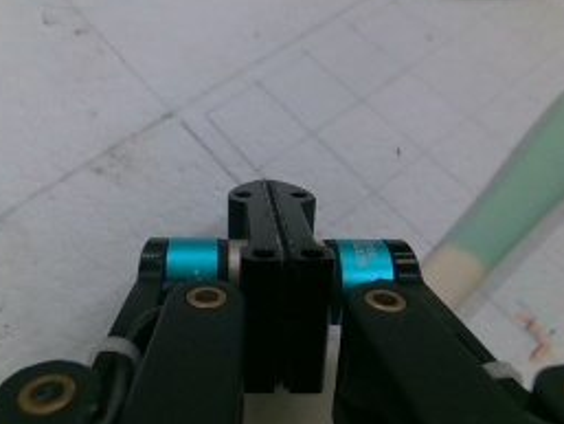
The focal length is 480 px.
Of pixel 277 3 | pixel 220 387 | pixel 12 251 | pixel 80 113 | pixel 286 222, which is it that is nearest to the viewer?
pixel 220 387

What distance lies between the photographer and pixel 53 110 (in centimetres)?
13.1

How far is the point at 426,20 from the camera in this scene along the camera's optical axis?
161 mm

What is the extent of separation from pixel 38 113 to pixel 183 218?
56 millimetres

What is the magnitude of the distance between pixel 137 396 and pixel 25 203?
86 millimetres

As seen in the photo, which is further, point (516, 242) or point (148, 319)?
point (516, 242)

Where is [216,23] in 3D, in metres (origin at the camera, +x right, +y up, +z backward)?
(-0.022, 0.062, -0.154)

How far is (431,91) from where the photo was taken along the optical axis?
5.76 inches

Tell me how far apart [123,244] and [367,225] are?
2.38 inches

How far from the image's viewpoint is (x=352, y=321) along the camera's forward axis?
0.226 feet

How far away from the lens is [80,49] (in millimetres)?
143

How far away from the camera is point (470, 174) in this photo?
0.133 metres

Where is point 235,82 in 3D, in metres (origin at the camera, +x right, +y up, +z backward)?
(-0.014, 0.039, -0.142)

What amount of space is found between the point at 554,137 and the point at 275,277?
104 millimetres

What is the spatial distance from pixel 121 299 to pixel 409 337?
68 mm

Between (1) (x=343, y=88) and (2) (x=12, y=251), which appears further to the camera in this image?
(1) (x=343, y=88)

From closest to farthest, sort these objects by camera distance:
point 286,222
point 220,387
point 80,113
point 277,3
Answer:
point 220,387
point 286,222
point 80,113
point 277,3

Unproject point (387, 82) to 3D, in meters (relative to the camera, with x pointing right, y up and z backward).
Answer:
(0.031, 0.039, -0.147)

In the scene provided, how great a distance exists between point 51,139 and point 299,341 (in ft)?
0.301

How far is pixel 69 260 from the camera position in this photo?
0.110m

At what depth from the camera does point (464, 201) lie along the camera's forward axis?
5.05 inches

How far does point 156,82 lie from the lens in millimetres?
139

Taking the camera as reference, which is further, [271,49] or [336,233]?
[271,49]
